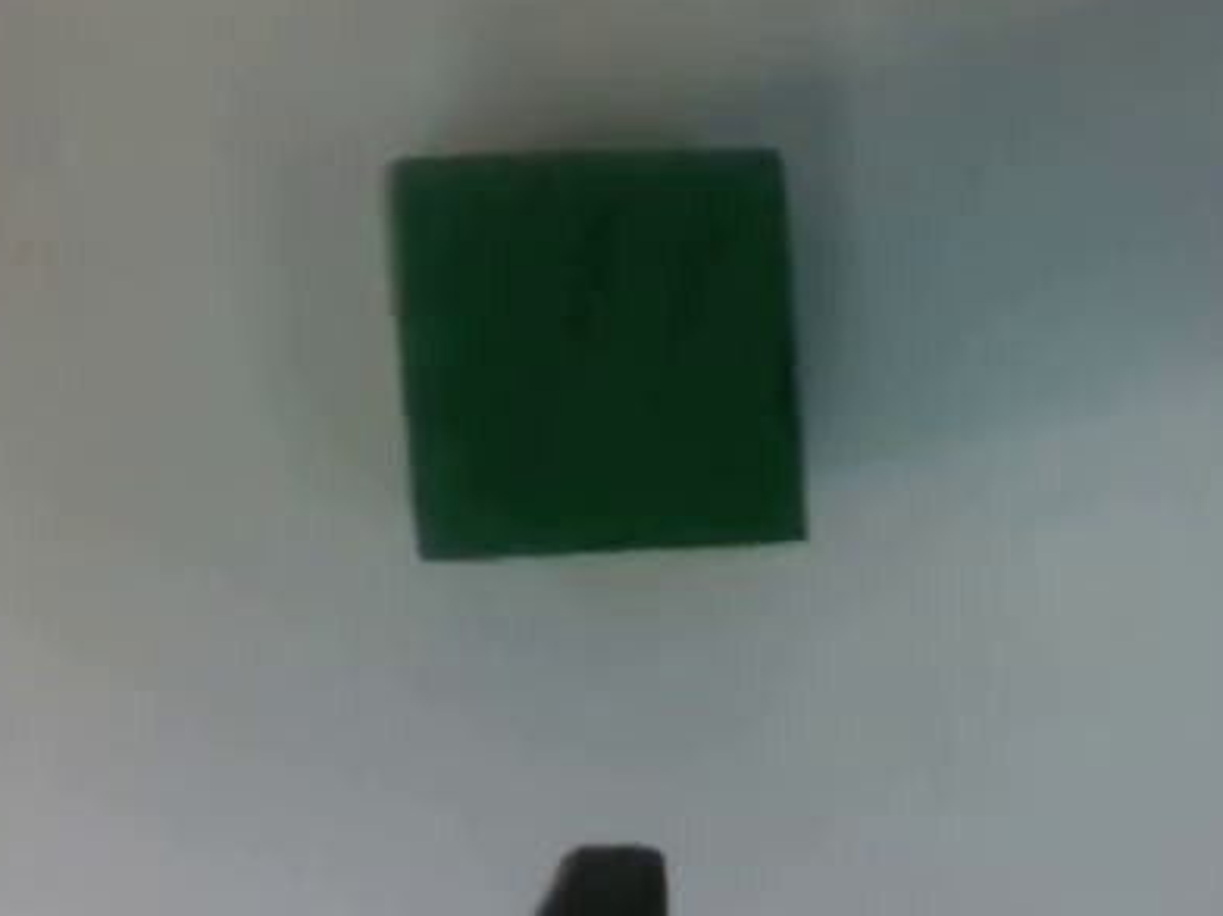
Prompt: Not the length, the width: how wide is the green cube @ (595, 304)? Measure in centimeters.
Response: Best guess: 4.7 cm.

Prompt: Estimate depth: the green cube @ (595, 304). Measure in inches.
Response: 9.2 in or so.

